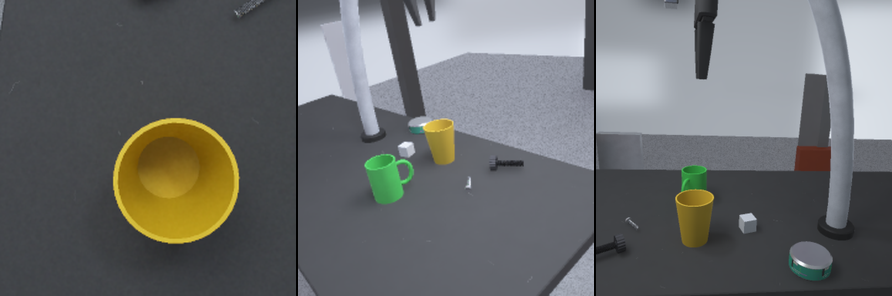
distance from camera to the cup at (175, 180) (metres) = 0.480
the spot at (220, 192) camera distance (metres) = 0.404
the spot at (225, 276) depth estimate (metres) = 0.488
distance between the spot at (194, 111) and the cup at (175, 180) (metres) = 0.062
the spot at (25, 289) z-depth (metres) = 0.487
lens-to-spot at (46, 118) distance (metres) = 0.479
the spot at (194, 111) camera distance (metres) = 0.481
